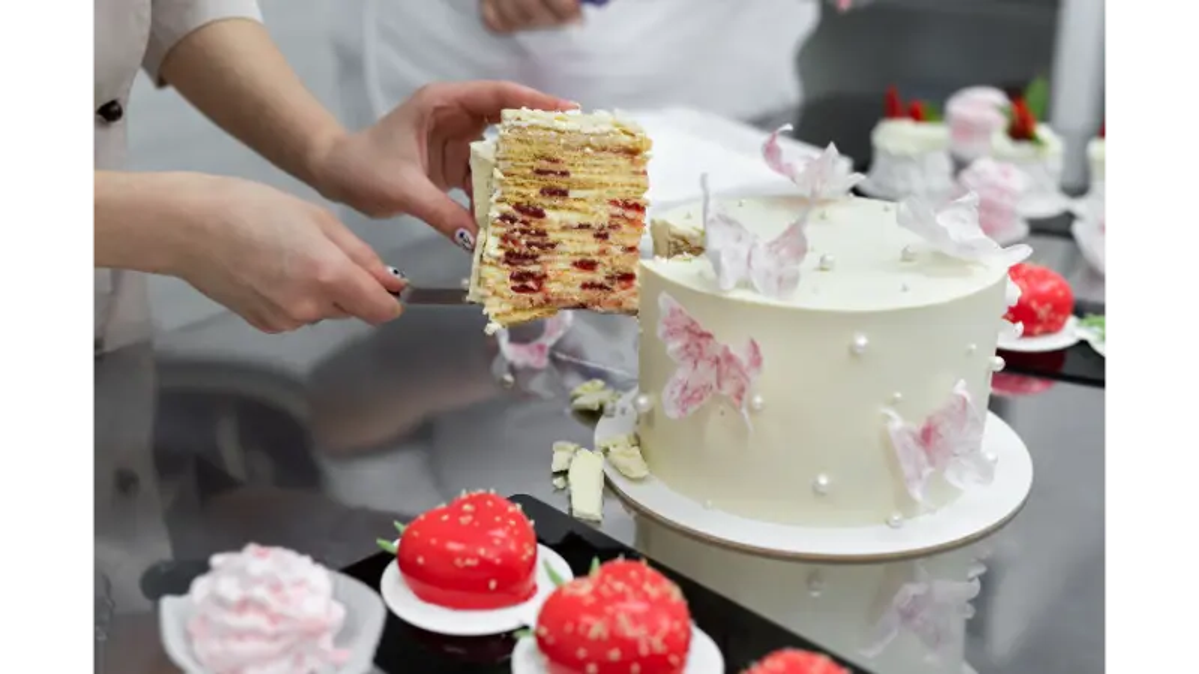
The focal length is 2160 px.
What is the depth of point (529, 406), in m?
1.330
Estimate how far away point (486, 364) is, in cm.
139.7
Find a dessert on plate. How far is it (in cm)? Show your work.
Location: (822, 354)
Opposite edges: (636, 402), (1004, 309)
Span in the image = sqrt((1004 - 636)^2 + (402 - 309)^2) = 380 px
Physical span ≈ 20.5 cm
Depth = focal length * physical span / span in the image = 2160 * 20.5 / 380 = 116.5 cm
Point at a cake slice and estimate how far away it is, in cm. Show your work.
Location: (558, 214)
Opposite edges: (532, 319), (582, 114)
Span in the image = sqrt((582 - 532)^2 + (319 - 114)^2) = 211 px
Physical span ≈ 12.0 cm
Depth = focal length * physical span / span in the image = 2160 * 12.0 / 211 = 122.8 cm
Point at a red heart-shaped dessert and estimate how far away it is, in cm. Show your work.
Location: (471, 554)
Opposite edges: (396, 556), (535, 553)
Span in the image = sqrt((535 - 396)^2 + (556 - 553)^2) = 139 px
Physical span ≈ 6.9 cm
Depth = focal length * physical span / span in the image = 2160 * 6.9 / 139 = 107.2 cm
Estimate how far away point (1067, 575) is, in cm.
114.9
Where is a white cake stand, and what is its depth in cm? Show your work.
Location: (835, 541)
Opposite edges: (613, 490), (1018, 511)
Span in the image = sqrt((1018 - 613)^2 + (511 - 490)^2) = 406 px
Physical span ≈ 21.9 cm
Depth = focal length * physical span / span in the image = 2160 * 21.9 / 406 = 116.5 cm
